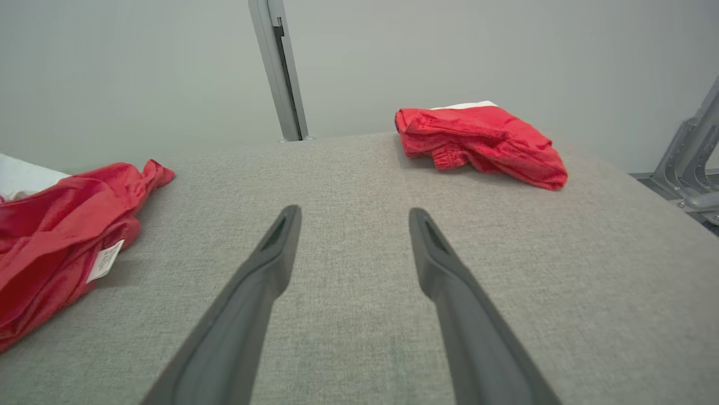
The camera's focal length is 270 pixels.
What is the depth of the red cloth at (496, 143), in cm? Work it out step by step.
Actual size ≈ 15.6 cm
Endpoints: (395, 125), (558, 154)
Apparent size = √((558 - 395)² + (154 - 125)²) = 166 px
Depth = focal length · actual size / apparent size = 270 · 15.6 / 166 = 25.4 cm
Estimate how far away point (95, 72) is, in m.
0.574
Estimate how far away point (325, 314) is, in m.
0.166
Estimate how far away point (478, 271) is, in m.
0.181
